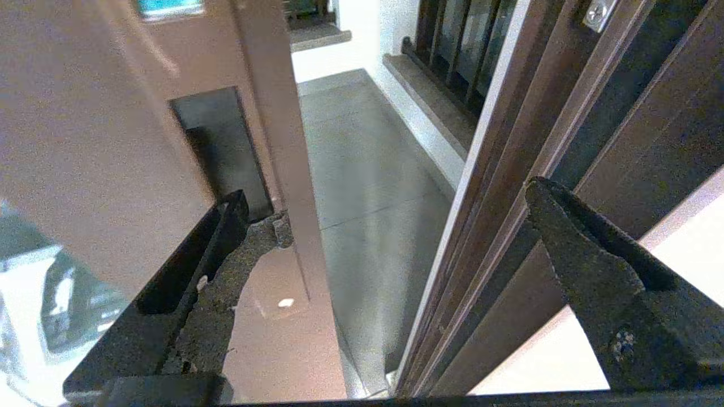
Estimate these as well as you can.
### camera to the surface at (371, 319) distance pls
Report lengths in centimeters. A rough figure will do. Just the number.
118

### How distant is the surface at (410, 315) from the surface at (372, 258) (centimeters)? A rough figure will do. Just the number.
23

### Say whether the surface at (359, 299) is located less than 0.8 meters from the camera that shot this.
No.

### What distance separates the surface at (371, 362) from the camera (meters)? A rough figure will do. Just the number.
1.11

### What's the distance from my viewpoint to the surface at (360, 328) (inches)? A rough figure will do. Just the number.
46

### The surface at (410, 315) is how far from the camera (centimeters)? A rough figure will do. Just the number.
119

